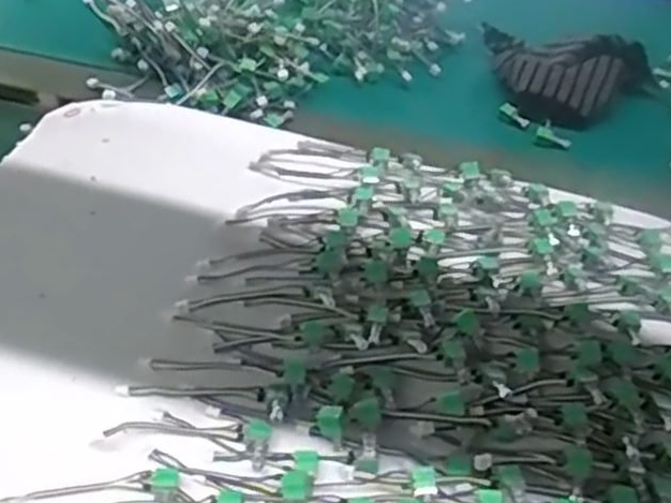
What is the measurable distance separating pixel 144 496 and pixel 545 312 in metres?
0.264

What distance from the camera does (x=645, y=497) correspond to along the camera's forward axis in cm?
42.8

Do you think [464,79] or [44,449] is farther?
[464,79]

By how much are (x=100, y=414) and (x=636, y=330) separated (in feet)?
1.075

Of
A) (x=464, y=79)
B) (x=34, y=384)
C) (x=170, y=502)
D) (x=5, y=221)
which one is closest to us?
(x=170, y=502)

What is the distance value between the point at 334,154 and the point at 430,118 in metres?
0.174

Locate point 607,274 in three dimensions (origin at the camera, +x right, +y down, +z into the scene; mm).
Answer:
(184, 15, 544)

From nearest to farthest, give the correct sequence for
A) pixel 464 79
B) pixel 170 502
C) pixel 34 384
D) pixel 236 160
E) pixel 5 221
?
1. pixel 170 502
2. pixel 34 384
3. pixel 5 221
4. pixel 236 160
5. pixel 464 79

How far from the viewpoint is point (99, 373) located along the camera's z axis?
0.446 meters

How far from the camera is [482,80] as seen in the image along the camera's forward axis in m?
0.761

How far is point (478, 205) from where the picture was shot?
575mm

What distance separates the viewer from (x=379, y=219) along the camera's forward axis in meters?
0.553

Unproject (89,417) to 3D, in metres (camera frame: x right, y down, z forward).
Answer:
(-0.132, 0.089, 0.426)

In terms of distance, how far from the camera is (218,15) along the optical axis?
71.4 cm

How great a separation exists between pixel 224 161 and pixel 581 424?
308mm

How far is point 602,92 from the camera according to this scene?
71.1 centimetres

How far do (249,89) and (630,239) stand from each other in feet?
1.093

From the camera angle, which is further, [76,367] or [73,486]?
[76,367]

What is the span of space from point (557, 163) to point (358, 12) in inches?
10.12

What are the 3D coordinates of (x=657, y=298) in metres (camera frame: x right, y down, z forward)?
(0.212, 0.031, 0.530)

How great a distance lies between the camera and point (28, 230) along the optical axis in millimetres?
522

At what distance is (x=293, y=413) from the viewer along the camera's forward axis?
1.440ft

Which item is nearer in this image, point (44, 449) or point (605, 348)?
point (44, 449)
